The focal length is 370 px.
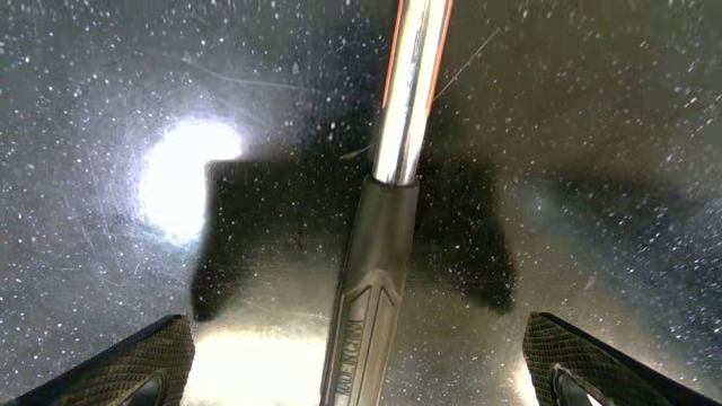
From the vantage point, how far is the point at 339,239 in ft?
0.326

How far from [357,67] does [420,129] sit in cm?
2.1

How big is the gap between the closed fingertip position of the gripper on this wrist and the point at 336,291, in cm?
1.1

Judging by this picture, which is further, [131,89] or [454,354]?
[454,354]

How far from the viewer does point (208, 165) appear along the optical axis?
0.092m

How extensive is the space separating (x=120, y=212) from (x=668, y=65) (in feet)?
0.456

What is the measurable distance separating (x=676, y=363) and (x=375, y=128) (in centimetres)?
11.8

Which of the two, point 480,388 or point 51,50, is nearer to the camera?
point 51,50

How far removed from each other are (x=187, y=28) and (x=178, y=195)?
40 millimetres

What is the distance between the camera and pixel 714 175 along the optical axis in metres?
0.094

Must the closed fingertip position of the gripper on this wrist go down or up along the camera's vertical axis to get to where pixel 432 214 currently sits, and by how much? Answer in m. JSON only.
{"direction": "up", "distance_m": 0.028}

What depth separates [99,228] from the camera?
9.7 centimetres

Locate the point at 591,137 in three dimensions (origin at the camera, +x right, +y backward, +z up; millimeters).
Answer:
(57, -90, 17)

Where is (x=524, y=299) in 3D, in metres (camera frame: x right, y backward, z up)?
(0.047, -0.105, -0.026)

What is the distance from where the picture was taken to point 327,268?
0.102 m

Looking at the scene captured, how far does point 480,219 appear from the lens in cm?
9.7

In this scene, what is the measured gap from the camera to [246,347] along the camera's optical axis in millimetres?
109

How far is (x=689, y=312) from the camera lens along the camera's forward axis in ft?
0.351

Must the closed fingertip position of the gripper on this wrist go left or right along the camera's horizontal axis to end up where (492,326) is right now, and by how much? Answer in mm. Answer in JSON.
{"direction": "right", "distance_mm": 39}

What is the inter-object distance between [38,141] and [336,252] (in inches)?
3.09

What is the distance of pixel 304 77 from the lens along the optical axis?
86 mm

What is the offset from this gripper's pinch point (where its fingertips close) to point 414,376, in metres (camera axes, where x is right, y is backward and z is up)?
(0.017, -0.012, -0.021)

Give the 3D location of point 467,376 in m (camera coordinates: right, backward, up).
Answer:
(0.033, -0.113, -0.052)

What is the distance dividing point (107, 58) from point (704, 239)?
6.25 inches

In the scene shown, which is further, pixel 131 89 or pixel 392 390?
pixel 392 390
